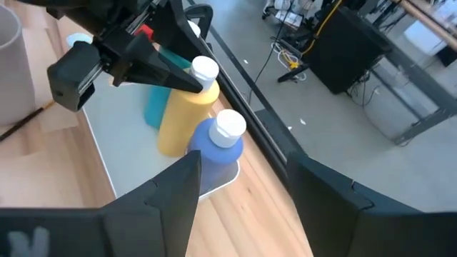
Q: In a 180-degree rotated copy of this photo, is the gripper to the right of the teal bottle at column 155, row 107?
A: no
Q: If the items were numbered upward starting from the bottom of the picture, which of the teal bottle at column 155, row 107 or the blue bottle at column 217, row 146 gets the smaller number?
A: the blue bottle
